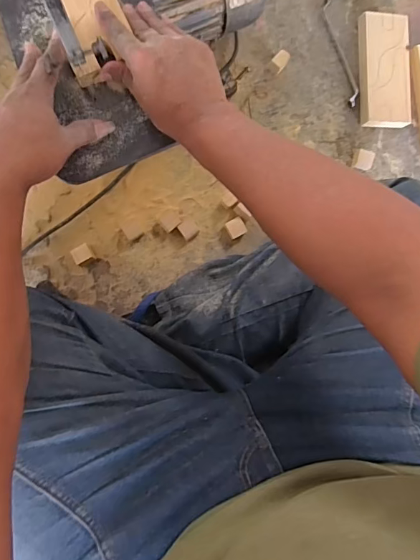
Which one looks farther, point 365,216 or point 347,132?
point 347,132

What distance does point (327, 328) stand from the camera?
466 millimetres

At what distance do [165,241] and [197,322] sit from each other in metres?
0.149

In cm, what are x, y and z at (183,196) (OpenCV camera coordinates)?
(-4.2, -13.1, 63.1)

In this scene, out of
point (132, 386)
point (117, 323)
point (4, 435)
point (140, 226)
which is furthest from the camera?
point (140, 226)

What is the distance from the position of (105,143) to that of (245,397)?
0.997 ft

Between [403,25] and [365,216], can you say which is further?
[403,25]

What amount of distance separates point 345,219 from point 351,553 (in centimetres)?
20.2

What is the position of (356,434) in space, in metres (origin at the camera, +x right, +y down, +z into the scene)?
(0.142, 0.148, 0.421)

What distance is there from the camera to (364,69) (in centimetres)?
63.6

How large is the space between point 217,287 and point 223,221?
0.348 ft

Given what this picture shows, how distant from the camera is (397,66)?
0.636 meters

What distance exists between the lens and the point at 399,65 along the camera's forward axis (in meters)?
0.637

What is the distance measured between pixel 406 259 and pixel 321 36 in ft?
1.755

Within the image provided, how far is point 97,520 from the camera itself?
366 mm

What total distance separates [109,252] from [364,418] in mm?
402

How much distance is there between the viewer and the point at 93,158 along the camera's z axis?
0.439m

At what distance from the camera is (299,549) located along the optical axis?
25.8 centimetres

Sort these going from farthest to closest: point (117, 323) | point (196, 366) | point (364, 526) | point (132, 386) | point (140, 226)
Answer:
point (140, 226) > point (196, 366) > point (117, 323) > point (132, 386) > point (364, 526)

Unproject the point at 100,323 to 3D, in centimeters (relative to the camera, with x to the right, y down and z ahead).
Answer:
(-11.4, 4.3, 43.6)

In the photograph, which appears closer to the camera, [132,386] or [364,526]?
[364,526]

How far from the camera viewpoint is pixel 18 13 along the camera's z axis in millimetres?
423

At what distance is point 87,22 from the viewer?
40.4 cm
